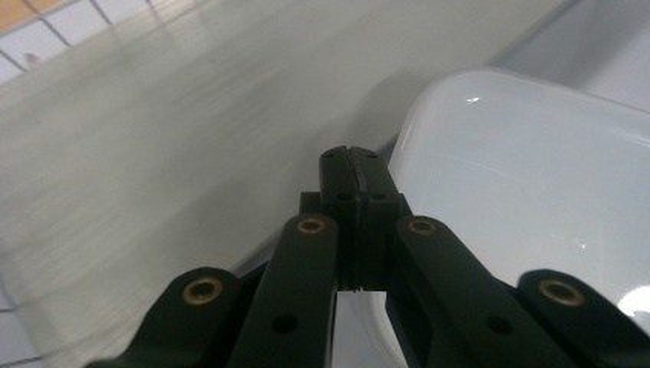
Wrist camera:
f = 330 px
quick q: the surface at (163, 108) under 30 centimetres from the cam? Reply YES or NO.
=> YES
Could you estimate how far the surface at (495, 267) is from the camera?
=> roughly 15.5 centimetres
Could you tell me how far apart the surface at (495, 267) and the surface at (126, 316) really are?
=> roughly 16.5 centimetres
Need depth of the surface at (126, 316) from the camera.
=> roughly 13.7 centimetres
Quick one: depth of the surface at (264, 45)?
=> roughly 18.3 centimetres
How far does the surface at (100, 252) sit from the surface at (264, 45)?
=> roughly 13.1 centimetres
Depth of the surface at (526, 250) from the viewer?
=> roughly 15.7 centimetres
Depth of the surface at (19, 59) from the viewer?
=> roughly 17.2 centimetres
